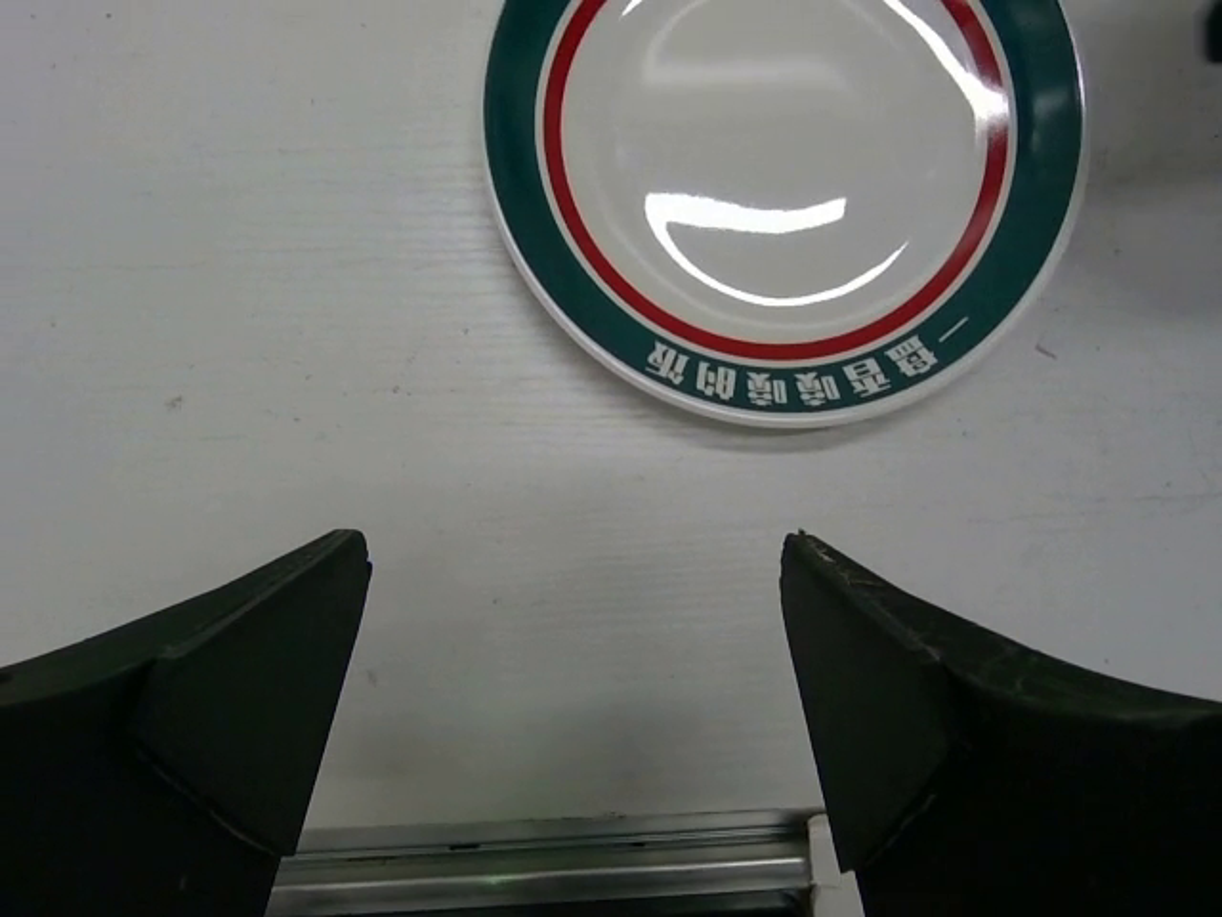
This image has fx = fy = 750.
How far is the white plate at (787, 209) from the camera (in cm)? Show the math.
True size: about 17.2 cm
Opposite edges: (499, 213), (1074, 213)
Apparent size = 1074 - 499 = 575 px
Distance from the camera = focal length * true size / apparent size = 750 * 17.2 / 575 = 22.4 cm
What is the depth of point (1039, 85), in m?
0.225
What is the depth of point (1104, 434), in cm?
23.4
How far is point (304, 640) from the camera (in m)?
0.121
